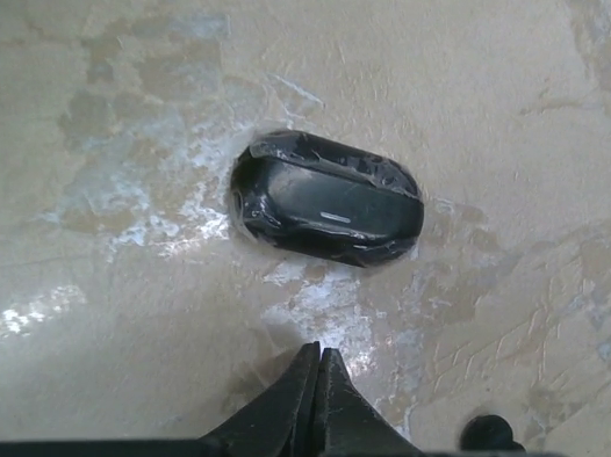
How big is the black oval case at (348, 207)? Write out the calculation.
Actual size ~ 6.5 cm
Endpoints: (234, 171), (421, 230)
Size in pixels = sqrt((421 - 234)**2 + (230 - 171)**2) = 196 px
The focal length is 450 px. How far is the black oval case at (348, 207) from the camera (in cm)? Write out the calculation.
Depth = focal length * actual size / size in pixels = 450 * 6.5 / 196 = 14.9 cm
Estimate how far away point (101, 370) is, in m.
0.145
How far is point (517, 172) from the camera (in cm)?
19.3
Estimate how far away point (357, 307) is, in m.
0.171
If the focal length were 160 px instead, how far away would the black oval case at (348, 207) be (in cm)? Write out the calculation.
Depth = focal length * actual size / size in pixels = 160 * 6.5 / 196 = 5.3 cm
